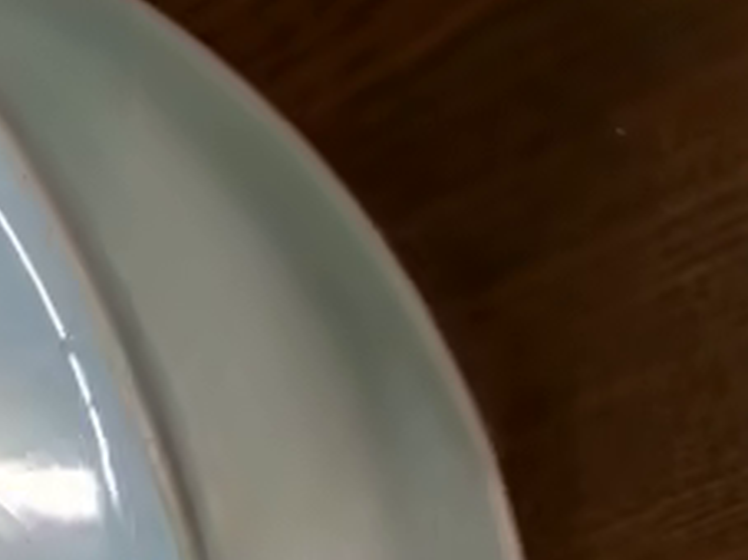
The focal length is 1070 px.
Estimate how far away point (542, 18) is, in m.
0.124
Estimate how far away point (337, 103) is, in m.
0.130
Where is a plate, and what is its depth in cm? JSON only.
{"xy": [350, 505], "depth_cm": 13.9}
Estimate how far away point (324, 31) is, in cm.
12.9
